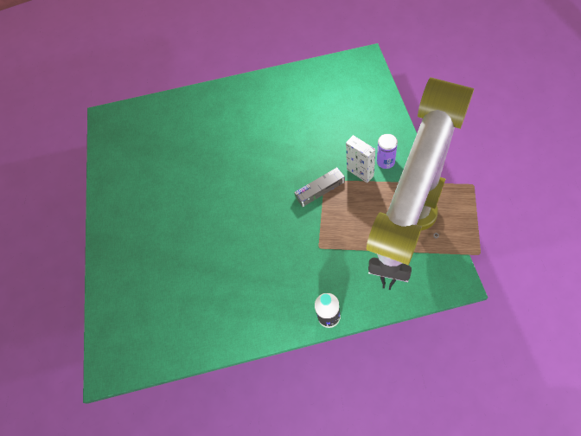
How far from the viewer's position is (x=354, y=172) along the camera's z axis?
1.593m

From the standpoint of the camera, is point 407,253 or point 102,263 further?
point 102,263

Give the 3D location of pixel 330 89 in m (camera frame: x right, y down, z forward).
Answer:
(0.163, -0.515, 1.816)

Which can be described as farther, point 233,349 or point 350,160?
point 350,160

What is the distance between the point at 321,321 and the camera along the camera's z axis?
1.331 meters

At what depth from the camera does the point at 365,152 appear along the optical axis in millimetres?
1455

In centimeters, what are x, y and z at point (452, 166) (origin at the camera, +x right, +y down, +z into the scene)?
(86.4, -27.5, 236.2)

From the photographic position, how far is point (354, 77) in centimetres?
183.1

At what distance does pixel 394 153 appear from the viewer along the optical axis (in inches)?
60.52

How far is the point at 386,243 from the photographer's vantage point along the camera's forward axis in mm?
1029

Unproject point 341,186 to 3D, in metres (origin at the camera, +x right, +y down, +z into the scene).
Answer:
(0.179, -0.112, 1.593)

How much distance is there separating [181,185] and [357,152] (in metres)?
0.652

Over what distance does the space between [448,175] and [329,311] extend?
4.564 ft

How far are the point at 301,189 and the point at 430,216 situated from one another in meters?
0.442

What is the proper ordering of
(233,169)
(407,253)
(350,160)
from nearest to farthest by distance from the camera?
(407,253), (350,160), (233,169)

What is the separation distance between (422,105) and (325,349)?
129.1 centimetres

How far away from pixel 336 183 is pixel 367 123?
0.307 metres

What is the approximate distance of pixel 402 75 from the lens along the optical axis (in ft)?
8.878

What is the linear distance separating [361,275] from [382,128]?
59.5 cm

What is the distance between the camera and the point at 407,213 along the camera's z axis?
1.030 metres

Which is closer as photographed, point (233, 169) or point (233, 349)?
point (233, 349)

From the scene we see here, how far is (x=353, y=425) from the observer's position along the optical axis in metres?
1.847

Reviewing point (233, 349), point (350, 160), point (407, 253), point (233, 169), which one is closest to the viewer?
point (407, 253)
